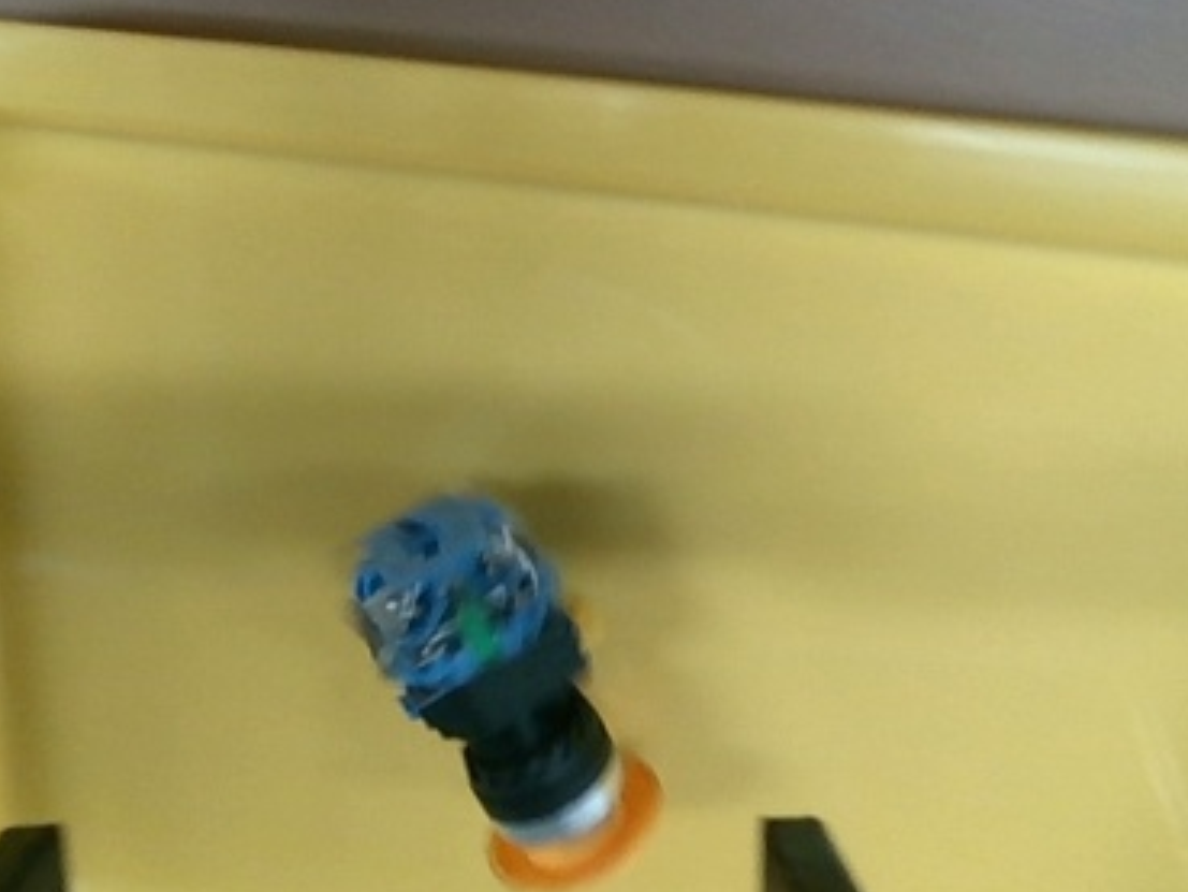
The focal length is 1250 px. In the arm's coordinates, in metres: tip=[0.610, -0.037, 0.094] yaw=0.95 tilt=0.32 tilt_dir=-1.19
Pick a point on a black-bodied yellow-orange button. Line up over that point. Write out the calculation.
Black-bodied yellow-orange button: pixel (494, 697)
Where the gripper would land: (496, 596)
Offset right in the picture ~ 0.000 m
Offset up in the picture ~ -0.017 m
Picture right, in the arm's axes = (cos(yaw), sin(yaw)) = (cos(0.95), sin(0.95)) = (0.582, 0.813)
Picture up, in the arm's axes = (-sin(yaw), cos(yaw)) = (-0.813, 0.582)
Move = offset right * picture right + offset up * picture up = 0.000 * (0.582, 0.813) + (-0.017) * (-0.813, 0.582) = (0.014, -0.010) m
Goal = tip + move = (0.610, -0.037) + (0.014, -0.010) = (0.624, -0.047) m
Length of the move = sqrt(0.014**2 + (-0.010)**2) = 0.017 m
Lined up already (within 0.02 m)? 0.017 < 0.02, so yes
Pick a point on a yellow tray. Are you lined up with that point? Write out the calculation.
Yellow tray: pixel (1002, 455)
Where the gripper would land: (496, 596)
Offset right in the picture ~ 0.090 m
Offset up in the picture ~ 0.019 m
Picture right, in the arm's axes = (cos(yaw), sin(yaw)) = (cos(0.95), sin(0.95)) = (0.582, 0.813)
Picture up, in the arm's axes = (-sin(yaw), cos(yaw)) = (-0.813, 0.582)
Move = offset right * picture right + offset up * picture up = 0.090 * (0.582, 0.813) + 0.019 * (-0.813, 0.582) = (0.037, 0.084) m
Goal = tip + move = (0.610, -0.037) + (0.037, 0.084) = (0.647, 0.047) m
Length of the move = sqrt(0.037**2 + 0.084**2) = 0.092 m
Lined up (within 0.02 m)? 0.092 >= 0.02, so no
